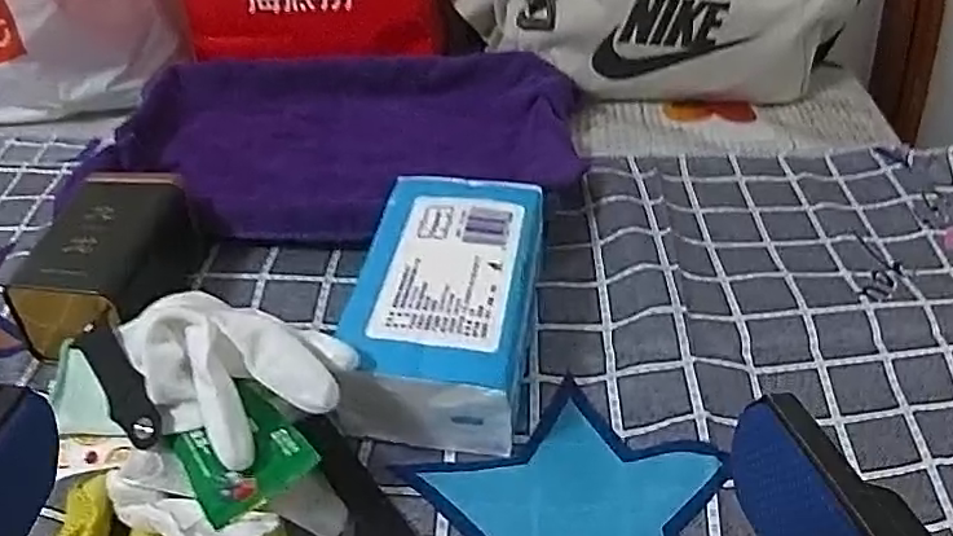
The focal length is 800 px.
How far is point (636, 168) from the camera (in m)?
0.573
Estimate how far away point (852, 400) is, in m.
0.369
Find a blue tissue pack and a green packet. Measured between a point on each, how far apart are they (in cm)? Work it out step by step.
Blue tissue pack: at (441, 311), depth ≈ 38.6 cm
Green packet: at (225, 492), depth ≈ 31.4 cm
Offset across the image ≈ 11.7 cm
Depth offset = 38.6 - 31.4 = 7.2 cm
Distance = sqrt(offset across the image^2 + depth offset^2) = sqrt(11.7^2 + 7.2^2) = 13.7 cm
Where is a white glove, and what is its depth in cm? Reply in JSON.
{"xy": [189, 346], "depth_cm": 34.0}
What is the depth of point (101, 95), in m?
0.685
